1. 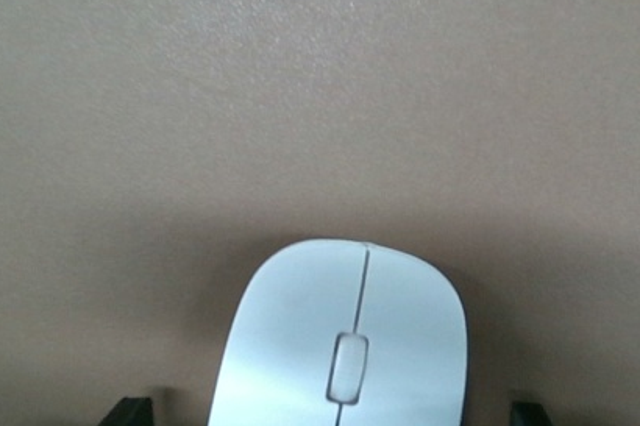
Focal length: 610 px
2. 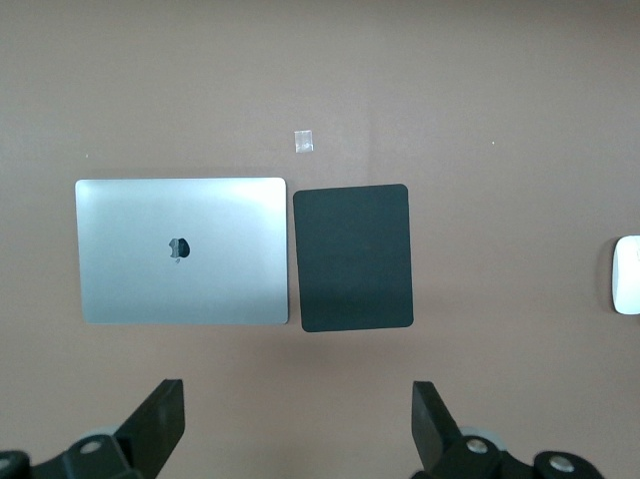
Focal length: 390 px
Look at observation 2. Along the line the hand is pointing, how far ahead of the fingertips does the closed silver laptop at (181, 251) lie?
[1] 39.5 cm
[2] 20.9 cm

1

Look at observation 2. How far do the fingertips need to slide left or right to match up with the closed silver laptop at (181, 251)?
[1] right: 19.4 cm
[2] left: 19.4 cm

2

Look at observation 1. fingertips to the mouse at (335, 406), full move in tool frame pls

Right: 0.2 cm, then up: 1.3 cm, then back: 2.3 cm.

